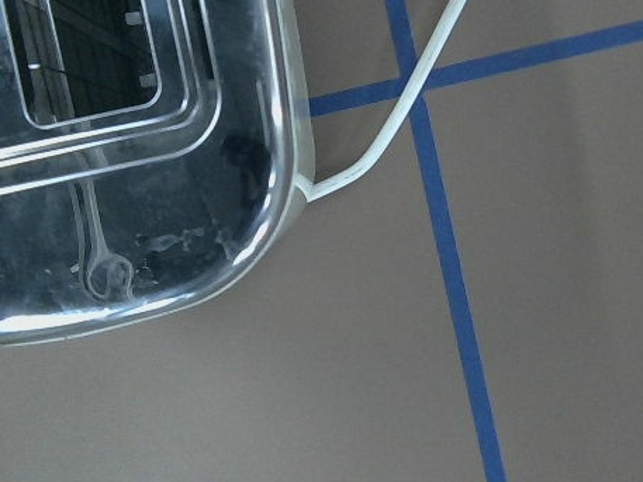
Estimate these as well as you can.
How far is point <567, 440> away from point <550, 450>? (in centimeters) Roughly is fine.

1 centimeter

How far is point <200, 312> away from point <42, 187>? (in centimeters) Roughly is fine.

20 centimeters

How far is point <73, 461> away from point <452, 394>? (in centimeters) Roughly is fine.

21 centimeters

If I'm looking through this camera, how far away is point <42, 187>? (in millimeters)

167 millimeters

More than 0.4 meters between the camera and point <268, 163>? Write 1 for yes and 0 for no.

0

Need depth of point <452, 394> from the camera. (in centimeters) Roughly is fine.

36 centimeters

